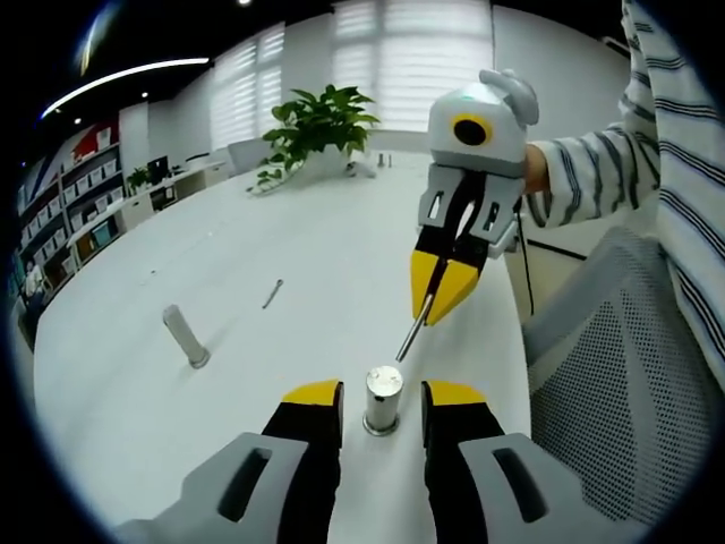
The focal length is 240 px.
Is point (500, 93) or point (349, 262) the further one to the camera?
point (349, 262)

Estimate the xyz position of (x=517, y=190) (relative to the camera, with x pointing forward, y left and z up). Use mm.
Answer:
(151, -105, 66)

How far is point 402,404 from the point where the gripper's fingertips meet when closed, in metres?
0.07

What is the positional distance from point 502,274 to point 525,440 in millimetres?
305

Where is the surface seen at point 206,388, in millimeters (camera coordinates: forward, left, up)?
(160, 155, -99)

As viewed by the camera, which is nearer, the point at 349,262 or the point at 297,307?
the point at 297,307

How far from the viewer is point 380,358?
20.6 centimetres

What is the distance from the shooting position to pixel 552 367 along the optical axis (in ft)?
0.63

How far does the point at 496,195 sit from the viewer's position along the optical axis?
15.7 cm

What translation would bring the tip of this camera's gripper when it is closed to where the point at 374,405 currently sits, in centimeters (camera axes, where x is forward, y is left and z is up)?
(0.6, 0.6, -1.3)

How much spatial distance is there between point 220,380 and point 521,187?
0.988 feet

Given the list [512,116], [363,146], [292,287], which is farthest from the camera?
[363,146]

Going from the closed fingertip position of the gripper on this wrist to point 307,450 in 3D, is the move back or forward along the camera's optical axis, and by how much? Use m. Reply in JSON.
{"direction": "back", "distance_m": 0.060}

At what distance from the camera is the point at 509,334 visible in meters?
0.23

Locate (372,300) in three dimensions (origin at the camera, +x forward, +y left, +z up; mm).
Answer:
(269, 7, -25)

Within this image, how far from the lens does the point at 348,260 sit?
340 millimetres

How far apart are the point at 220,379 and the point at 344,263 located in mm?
220

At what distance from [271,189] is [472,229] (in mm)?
734

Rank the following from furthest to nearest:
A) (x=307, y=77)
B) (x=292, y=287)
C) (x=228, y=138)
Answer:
(x=228, y=138)
(x=307, y=77)
(x=292, y=287)

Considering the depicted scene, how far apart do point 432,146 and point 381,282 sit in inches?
6.93

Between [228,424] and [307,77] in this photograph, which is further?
[307,77]

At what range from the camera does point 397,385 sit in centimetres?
11.6

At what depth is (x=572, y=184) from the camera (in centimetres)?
17.4

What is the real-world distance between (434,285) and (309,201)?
51.1cm

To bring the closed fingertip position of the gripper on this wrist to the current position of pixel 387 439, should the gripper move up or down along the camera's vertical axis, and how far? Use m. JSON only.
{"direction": "down", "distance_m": 0.057}

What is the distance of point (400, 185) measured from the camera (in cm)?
72.7

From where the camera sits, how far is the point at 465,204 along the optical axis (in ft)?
0.61
